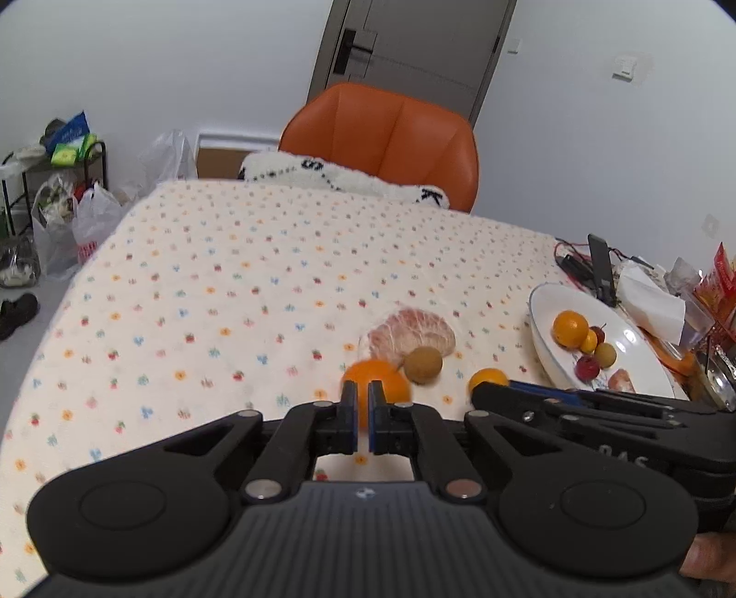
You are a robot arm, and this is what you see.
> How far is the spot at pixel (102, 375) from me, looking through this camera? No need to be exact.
16 cm
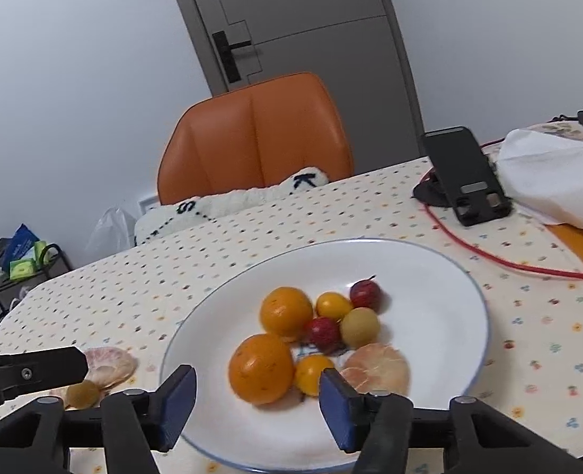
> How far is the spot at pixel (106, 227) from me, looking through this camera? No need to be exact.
153 cm
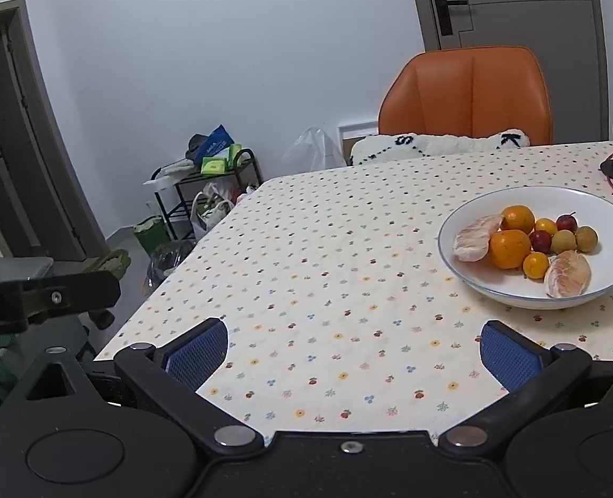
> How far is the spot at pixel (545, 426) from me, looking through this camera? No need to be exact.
5 cm
